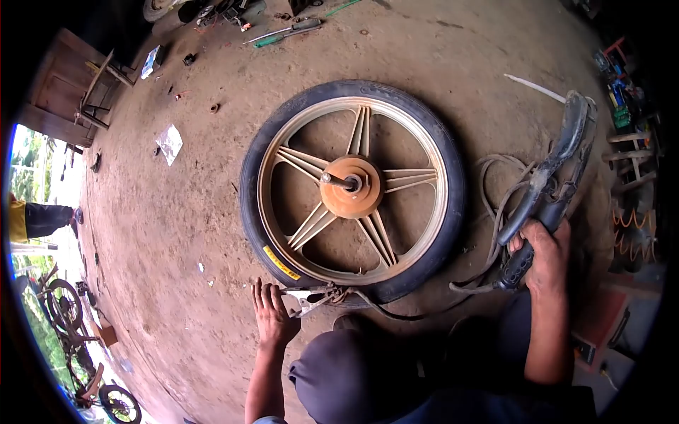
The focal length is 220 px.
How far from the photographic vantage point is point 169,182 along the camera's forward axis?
62.9 cm

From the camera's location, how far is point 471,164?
1.797ft

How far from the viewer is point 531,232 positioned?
7.06 inches

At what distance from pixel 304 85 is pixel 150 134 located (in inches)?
29.83

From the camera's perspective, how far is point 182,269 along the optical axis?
605 millimetres

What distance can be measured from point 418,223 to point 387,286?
185 millimetres

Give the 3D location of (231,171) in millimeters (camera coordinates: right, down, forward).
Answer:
(-342, -109, 603)

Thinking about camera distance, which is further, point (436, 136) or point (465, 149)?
point (465, 149)

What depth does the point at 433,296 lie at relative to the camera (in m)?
0.554

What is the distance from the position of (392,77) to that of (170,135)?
830mm

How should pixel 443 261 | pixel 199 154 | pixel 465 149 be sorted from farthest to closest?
pixel 199 154, pixel 465 149, pixel 443 261

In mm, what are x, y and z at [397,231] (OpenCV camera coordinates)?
(143, 64, 552)

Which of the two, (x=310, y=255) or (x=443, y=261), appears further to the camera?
(x=310, y=255)

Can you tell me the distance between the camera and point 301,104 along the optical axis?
1.705ft

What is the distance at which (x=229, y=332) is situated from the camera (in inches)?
23.01

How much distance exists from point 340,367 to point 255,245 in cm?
40.0

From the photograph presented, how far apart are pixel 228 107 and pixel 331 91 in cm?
38.3

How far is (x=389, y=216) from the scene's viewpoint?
55.6 cm

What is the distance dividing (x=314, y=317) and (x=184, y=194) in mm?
598

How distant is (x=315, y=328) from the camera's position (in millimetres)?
566

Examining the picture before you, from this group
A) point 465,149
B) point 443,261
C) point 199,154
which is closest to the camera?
point 443,261

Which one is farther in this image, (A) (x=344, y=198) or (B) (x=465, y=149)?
(B) (x=465, y=149)

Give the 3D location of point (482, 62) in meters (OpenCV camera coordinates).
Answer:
(0.524, -0.543, 0.552)
